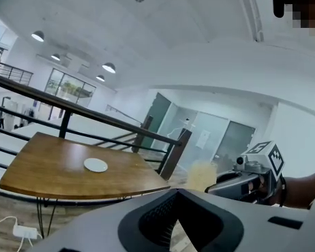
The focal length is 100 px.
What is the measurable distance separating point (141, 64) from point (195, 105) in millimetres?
3104

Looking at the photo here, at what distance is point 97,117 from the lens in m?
0.949

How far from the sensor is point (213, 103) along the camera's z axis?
369.5cm

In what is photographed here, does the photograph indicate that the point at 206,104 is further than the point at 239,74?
Yes

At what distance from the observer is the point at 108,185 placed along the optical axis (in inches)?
21.27

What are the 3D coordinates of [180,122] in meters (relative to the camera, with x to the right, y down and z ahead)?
(1.038, -0.151, 4.663)

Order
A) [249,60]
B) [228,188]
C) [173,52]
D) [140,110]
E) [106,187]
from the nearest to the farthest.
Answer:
1. [228,188]
2. [106,187]
3. [249,60]
4. [173,52]
5. [140,110]

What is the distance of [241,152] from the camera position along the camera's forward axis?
252.9 cm

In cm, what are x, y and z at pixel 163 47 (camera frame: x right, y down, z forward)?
(11.0, -282.6, 330.0)

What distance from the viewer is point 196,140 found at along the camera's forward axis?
3820 mm

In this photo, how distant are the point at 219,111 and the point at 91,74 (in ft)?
24.316

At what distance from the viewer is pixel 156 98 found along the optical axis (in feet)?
14.309

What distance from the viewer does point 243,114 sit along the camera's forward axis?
275.1 centimetres

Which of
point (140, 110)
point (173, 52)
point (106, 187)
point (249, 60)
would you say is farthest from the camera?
point (140, 110)

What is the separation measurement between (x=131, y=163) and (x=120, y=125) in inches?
16.91

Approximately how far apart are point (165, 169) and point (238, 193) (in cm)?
196.3

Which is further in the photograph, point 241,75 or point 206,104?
point 206,104

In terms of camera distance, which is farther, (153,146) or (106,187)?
(153,146)

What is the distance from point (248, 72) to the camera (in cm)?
125.1

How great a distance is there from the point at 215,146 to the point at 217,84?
236.9 centimetres

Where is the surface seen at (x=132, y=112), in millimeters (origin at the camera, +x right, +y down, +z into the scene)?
(-1058, -568, 4443)

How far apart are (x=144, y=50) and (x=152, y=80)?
1675 millimetres

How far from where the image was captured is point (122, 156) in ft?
3.258
